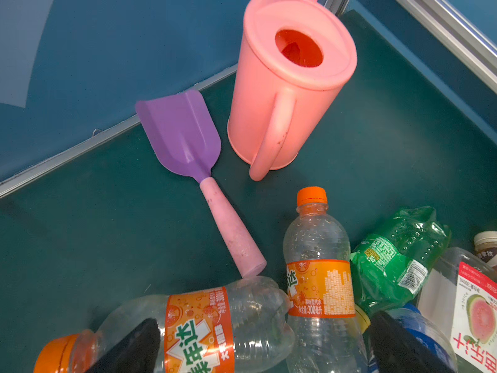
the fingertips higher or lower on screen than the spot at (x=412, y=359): higher
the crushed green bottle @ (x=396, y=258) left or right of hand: right
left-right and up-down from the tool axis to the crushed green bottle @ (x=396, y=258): right 15 cm, then down 6 cm
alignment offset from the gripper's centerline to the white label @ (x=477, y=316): right 22 cm, then down 10 cm
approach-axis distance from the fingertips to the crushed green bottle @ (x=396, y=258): 11 cm
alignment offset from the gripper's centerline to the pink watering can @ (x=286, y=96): right 2 cm, then up 9 cm
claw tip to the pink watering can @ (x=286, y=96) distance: 14 cm
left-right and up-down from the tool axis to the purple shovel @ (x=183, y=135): left 8 cm, then up 5 cm
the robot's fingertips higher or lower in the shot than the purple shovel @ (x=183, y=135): lower
